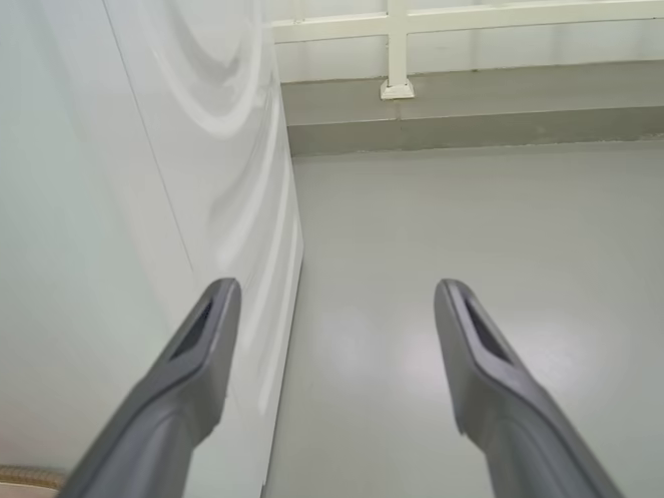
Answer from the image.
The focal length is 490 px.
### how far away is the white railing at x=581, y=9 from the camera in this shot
0.917 metres

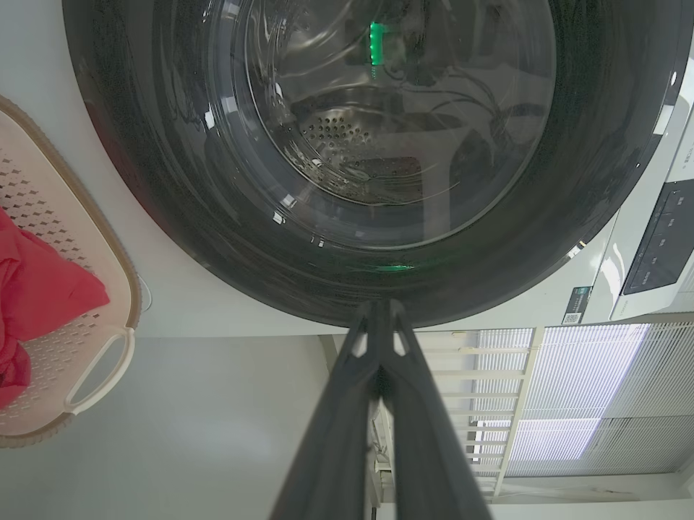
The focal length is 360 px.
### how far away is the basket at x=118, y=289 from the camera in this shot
0.448 metres

